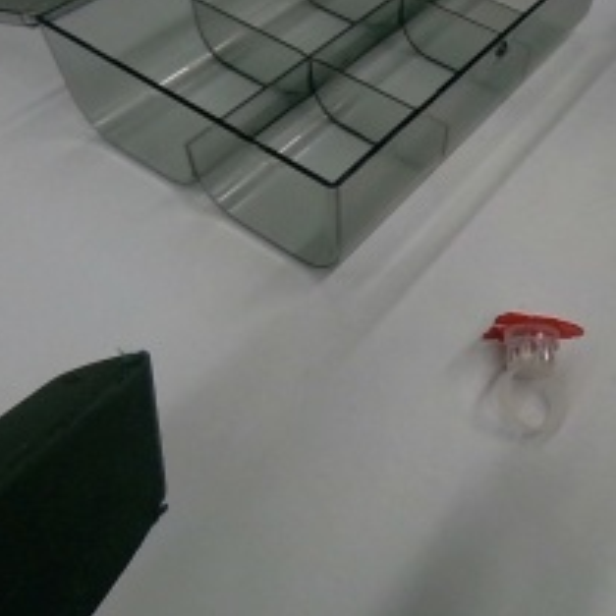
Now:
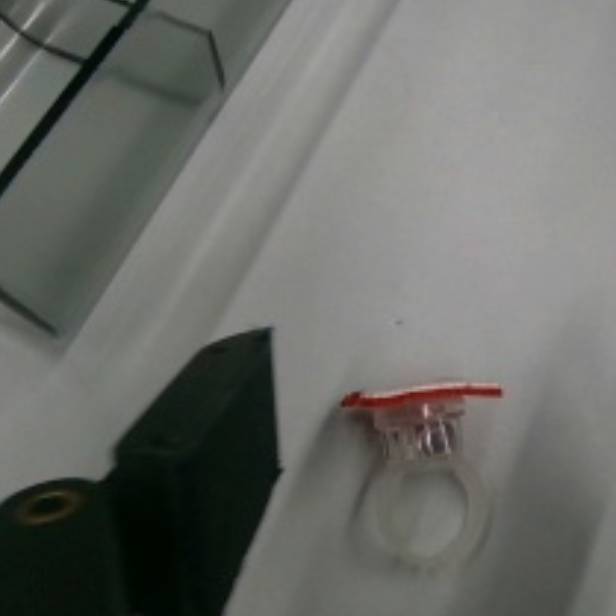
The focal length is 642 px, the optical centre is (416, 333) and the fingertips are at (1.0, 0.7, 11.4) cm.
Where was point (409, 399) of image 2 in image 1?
[533, 323]
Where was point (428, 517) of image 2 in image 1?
[526, 410]
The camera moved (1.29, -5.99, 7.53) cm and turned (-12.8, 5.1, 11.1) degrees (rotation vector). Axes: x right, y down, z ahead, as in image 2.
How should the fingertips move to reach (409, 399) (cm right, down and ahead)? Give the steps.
In image 1: (533, 323)
Lens distortion: small
Corrected for the turn = (533, 323) rotated by (12.8, -5.1, -11.1) degrees = (459, 161)
Disparity in y = 161 − 399 = -238 px
Pixels from centre = 161 − 333 = -172 px
Depth = (focal length × move down − pixels from centre × move ahead) ÷ disparity = (642 × (-5.99) − (-172) × 7.53) ÷ (-238) = (-3845.58 − (-1295.16)) ÷ (-238) = -2550.42 ÷ (-238) = 10.7 cm
Right of the camera = (x − centre x) × depth ÷ focal length = (409 − 416) × 10.7 ÷ 642 = -0.1 cm
Down from the camera = (y − centre y) × depth ÷ focal length = (399 − 333) × 10.7 ÷ 642 = 1.1 cm
From the fingertips = (right, down, depth) − fingertips = (-0.1, 1.1, 10.7) − (1.0, 0.7, 11.4) = (-1.1, 0.4, -0.7) cm
Between the fingers? yes
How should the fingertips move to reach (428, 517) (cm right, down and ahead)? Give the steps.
In image 1: (526, 410)
Lens distortion: small
Corrected for the turn = (526, 410) rotated by (12.8, -5.1, -11.1) degrees = (467, 250)
Disparity in y = 250 − 517 = -267 px
Pixels from centre = 250 − 333 = -83 px
Depth = (focal length × move down − pixels from centre × move ahead) ÷ disparity = (642 × (-5.99) − (-83) × 7.53) ÷ (-267) = (-3845.58 − (-624.99)) ÷ (-267) = -3220.59 ÷ (-267) = 12.1 cm
Right of the camera = (x − centre x) × depth ÷ focal length = (428 − 416) × 12.1 ÷ 642 = 0.2 cm
Down from the camera = (y − centre y) × depth ÷ focal length = (517 − 333) × 12.1 ÷ 642 = 3.5 cm
From the fingertips = (right, down, depth) − fingertips = (0.2, 3.5, 12.1) − (1.0, 0.7, 11.4) = (-0.8, 2.8, 0.7) cm
Between the fingers? no
